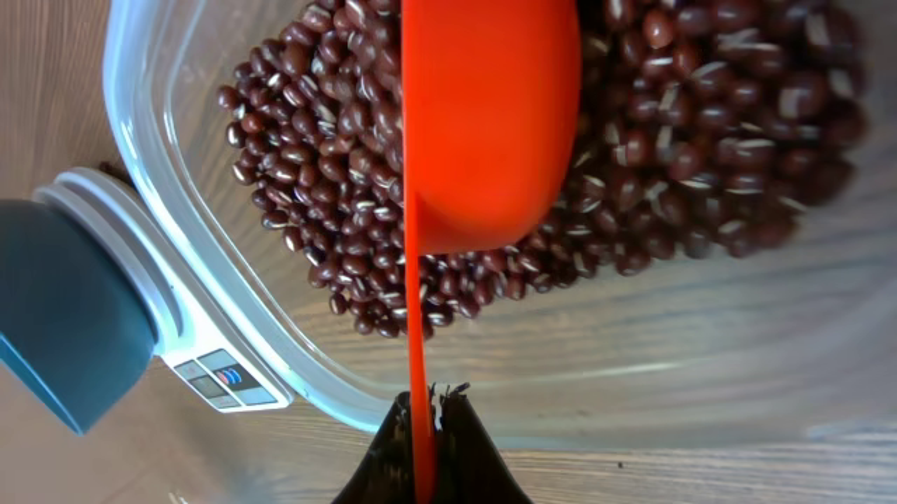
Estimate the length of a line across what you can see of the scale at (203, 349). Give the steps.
Real size ≈ 21.3 cm
Edge pixels: (65, 172), (253, 409)
Apparent size = √((253 - 65)² + (409 - 172)²) = 303 px
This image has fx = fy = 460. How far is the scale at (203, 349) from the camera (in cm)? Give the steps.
Depth = focal length · real size / apparent size = 460 · 21.3 / 303 = 32.3 cm
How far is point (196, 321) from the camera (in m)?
0.311
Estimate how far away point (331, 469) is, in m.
0.379
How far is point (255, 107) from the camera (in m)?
0.123
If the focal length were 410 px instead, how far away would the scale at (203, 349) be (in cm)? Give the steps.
Depth = focal length · real size / apparent size = 410 · 21.3 / 303 = 28.8 cm
